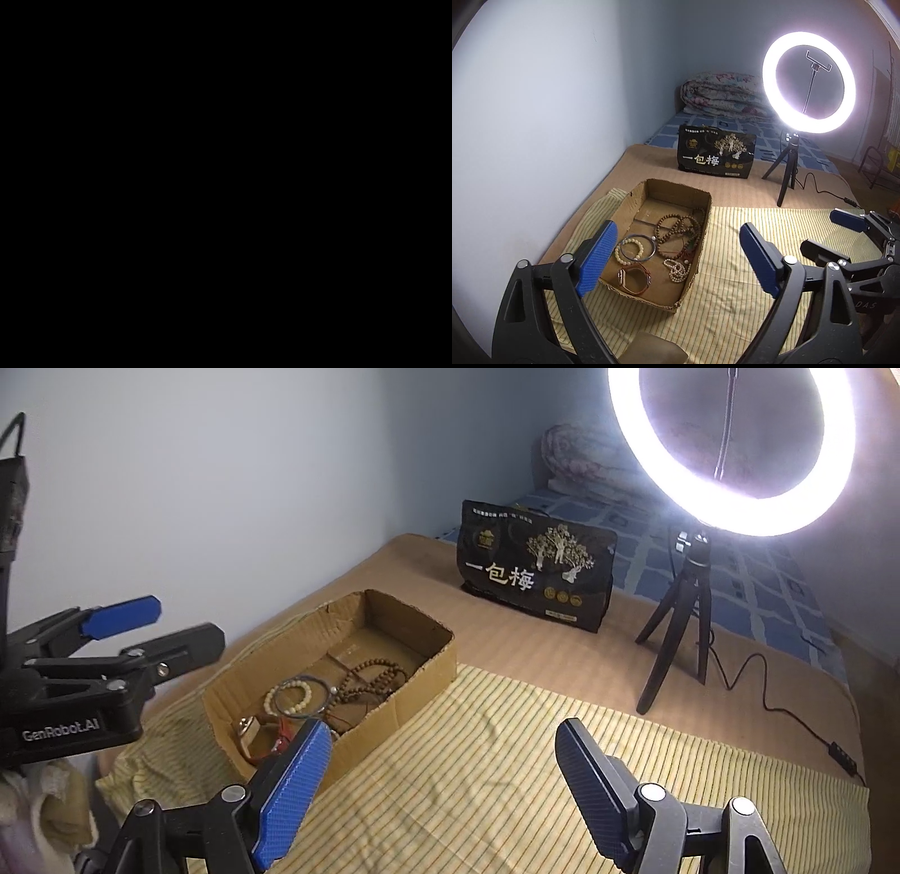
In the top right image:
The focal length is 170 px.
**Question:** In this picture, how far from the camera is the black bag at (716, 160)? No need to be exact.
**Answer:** 51 centimetres

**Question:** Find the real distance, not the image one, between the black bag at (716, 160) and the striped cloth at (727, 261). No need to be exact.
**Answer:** 31 centimetres

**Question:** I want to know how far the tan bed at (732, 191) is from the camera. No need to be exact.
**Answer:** 48 centimetres

